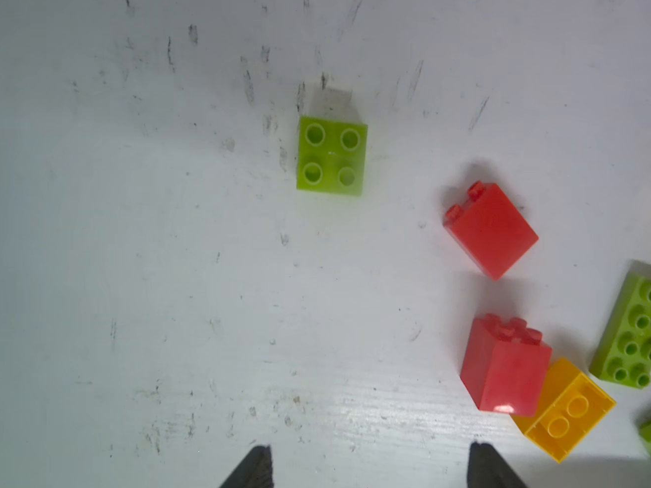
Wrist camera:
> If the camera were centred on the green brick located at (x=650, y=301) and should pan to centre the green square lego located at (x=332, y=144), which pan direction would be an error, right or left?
right
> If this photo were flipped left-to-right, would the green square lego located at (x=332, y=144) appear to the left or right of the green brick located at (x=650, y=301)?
right
